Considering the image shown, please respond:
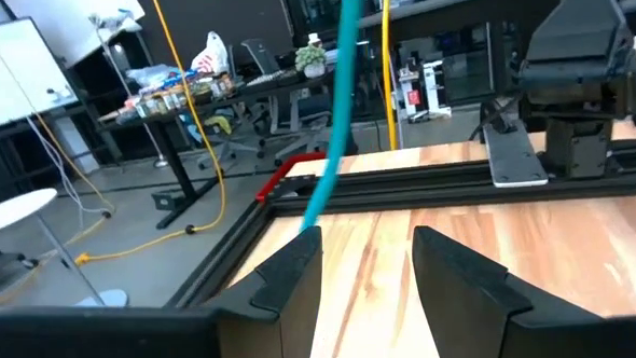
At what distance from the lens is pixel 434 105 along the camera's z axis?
2937mm

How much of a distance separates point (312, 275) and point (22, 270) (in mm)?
3248

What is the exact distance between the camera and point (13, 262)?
2.482 metres

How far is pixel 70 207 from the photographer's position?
11.534 feet

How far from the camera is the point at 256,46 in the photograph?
2524 millimetres

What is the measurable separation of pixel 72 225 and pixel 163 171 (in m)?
0.997

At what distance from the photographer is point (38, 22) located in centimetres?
359.5

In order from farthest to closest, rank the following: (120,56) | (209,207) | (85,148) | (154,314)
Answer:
(85,148) > (120,56) > (209,207) > (154,314)

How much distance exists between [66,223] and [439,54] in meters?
3.647

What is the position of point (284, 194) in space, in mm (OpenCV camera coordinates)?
(-48, 22, 498)

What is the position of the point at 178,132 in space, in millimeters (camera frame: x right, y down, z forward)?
(-1483, -499, 3754)

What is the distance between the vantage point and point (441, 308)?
0.264 feet

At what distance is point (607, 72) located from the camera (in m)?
0.278

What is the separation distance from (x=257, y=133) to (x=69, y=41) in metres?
2.147

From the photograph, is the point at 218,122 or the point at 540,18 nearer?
the point at 540,18

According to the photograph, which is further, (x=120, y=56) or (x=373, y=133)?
(x=120, y=56)

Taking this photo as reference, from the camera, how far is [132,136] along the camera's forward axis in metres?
4.462
